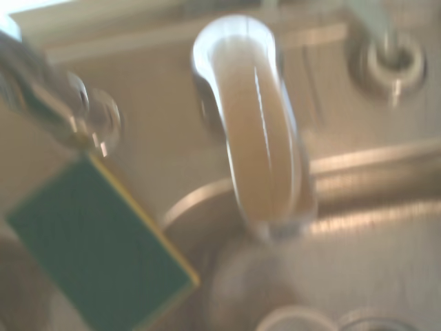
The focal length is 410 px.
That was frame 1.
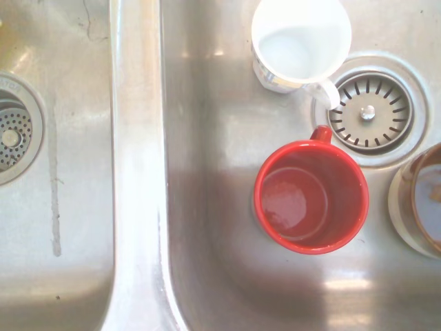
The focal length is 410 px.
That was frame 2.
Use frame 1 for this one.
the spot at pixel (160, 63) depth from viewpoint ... 11.9 inches
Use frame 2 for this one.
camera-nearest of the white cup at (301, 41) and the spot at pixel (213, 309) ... The spot at pixel (213, 309)
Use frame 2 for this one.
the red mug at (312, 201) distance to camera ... 16.8 inches
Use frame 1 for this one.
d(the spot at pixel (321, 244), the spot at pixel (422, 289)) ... 4.5 inches
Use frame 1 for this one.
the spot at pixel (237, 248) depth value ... 17.2 inches
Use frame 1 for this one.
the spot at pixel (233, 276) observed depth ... 17.7 inches
